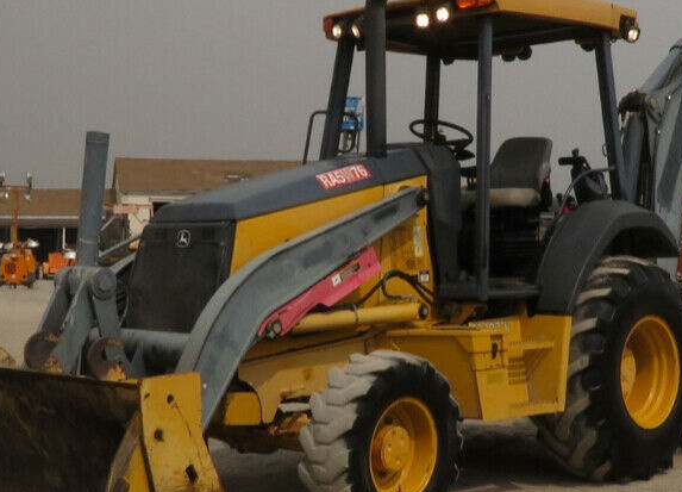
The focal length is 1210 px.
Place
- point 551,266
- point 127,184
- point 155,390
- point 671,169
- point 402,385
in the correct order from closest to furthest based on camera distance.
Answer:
1. point 155,390
2. point 402,385
3. point 551,266
4. point 671,169
5. point 127,184

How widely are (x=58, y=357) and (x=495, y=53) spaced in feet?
11.7

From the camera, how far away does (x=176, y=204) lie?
256 inches

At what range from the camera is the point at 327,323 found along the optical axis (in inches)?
245

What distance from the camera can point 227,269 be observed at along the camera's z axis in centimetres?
601

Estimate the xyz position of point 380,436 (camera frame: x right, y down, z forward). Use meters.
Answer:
(0.19, 0.92, 5.82)

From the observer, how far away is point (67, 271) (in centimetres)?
640

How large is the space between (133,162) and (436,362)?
53915mm

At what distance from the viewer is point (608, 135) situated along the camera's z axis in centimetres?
785

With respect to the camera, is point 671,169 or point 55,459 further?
point 671,169

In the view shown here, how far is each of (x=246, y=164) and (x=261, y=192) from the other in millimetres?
49674

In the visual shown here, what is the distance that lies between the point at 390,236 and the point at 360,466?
1592 mm

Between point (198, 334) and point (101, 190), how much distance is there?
1.18 m

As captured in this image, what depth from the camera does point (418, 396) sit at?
592 cm

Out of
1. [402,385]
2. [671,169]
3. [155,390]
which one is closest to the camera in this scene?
[155,390]

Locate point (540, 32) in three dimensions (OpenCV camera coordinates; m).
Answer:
(1.26, -1.34, 7.65)

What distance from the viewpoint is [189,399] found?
16.0ft

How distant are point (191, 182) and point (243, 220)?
50.6 m

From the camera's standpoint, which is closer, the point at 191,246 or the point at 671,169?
the point at 191,246

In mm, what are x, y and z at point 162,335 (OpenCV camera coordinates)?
(-886, 443, 5994)

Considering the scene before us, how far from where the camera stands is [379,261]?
663 centimetres

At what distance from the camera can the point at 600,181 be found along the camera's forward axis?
8.02m

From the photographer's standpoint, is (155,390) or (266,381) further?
(266,381)
